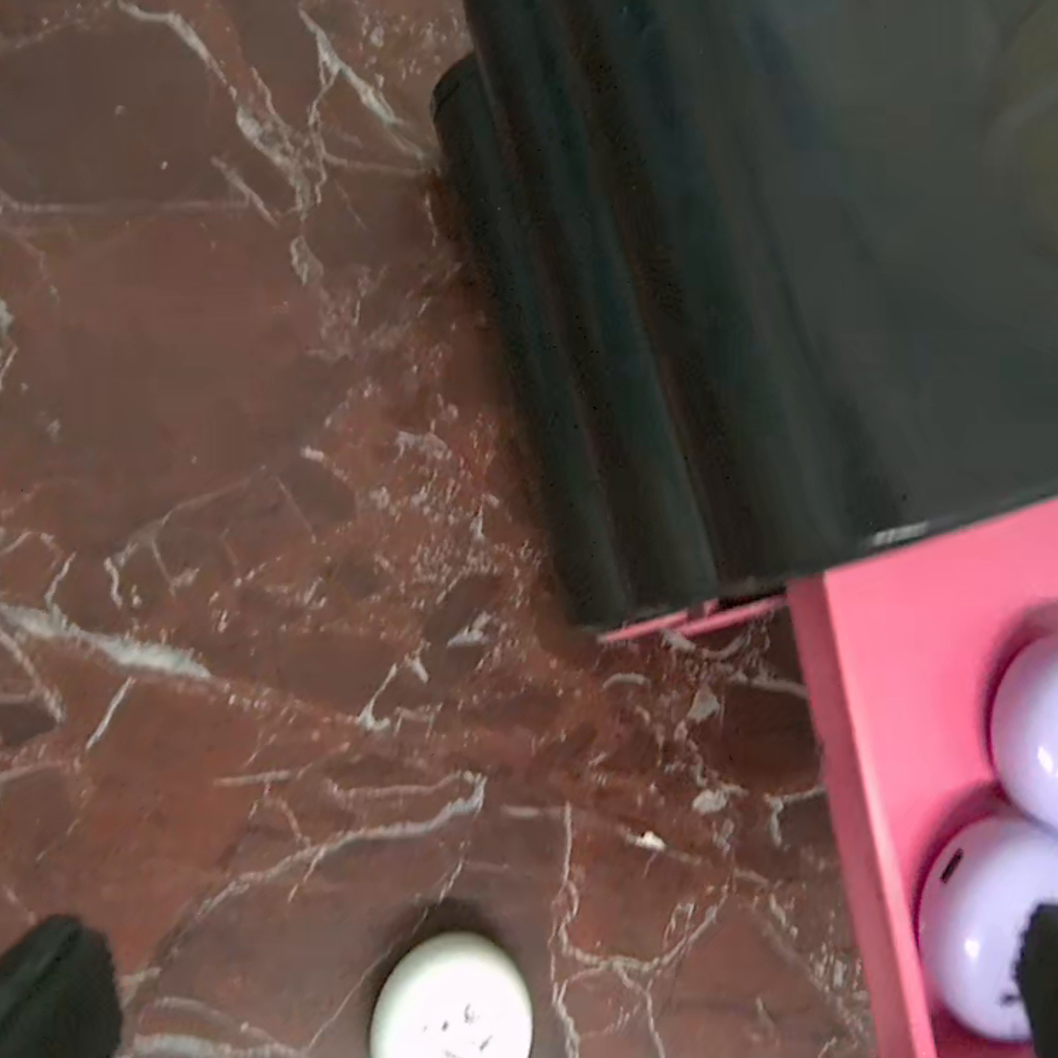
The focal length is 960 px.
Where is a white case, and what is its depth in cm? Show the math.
Position in the image: (451, 1030)
Edge pixels: (371, 1033), (533, 1033)
Apparent span = 533 - 371 = 162 px
Actual span ≈ 4.9 cm
Depth = focal length × actual span / apparent span = 960 × 4.9 / 162 = 29.0 cm
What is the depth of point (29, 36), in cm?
34.8
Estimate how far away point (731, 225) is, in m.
0.212
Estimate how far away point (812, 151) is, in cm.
21.0
